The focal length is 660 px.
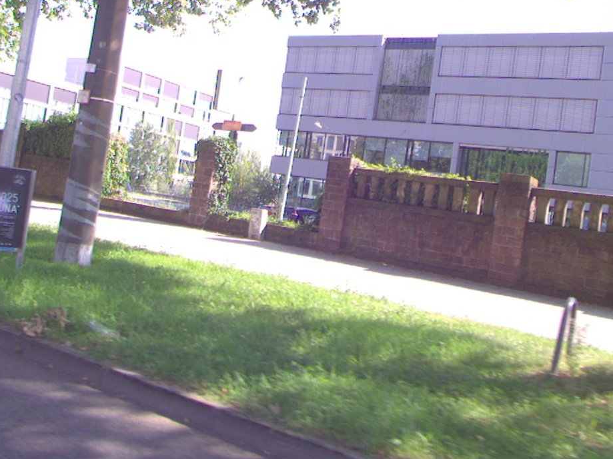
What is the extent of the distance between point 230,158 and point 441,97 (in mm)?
35430

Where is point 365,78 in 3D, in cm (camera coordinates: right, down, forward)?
(512, -1261, 5604)

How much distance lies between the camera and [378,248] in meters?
16.9

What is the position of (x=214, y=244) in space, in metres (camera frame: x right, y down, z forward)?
(-2.16, 0.32, 15.65)

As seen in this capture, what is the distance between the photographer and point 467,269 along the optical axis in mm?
15586

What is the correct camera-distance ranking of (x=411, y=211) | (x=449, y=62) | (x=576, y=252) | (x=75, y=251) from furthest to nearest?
(x=449, y=62), (x=411, y=211), (x=576, y=252), (x=75, y=251)

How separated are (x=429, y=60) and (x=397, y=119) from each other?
17.7ft

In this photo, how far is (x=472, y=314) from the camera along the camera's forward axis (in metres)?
9.99

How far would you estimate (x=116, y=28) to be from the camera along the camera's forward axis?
952 cm

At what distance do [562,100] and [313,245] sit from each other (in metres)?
36.2

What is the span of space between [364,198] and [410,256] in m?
1.95

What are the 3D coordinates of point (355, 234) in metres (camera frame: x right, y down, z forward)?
(1.31, 0.11, 17.23)

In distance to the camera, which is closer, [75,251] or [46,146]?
[75,251]

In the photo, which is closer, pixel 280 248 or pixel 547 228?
pixel 547 228

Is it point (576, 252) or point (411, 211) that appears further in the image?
point (411, 211)

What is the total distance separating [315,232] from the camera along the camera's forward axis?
699 inches

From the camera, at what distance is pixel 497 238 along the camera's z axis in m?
15.1

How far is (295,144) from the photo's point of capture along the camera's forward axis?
3552cm

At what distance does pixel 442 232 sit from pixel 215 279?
25.8ft

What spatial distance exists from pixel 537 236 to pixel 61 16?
16.5 m

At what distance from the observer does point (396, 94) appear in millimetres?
54805

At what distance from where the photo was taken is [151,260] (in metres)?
10.6

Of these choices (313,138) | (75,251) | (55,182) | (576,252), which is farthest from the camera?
(313,138)
